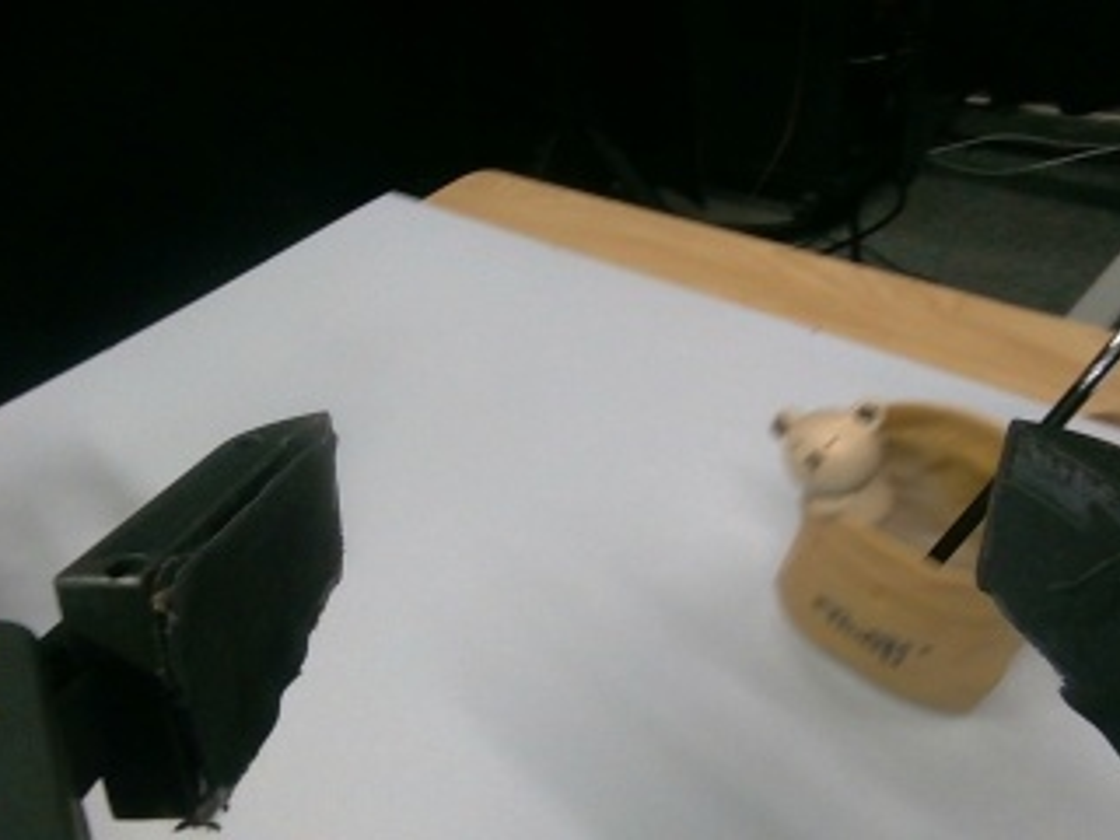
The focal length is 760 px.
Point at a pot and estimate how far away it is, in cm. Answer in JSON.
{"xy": [890, 593], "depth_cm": 22.5}
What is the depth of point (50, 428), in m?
0.464
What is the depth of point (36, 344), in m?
0.903
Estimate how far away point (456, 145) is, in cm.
145.7
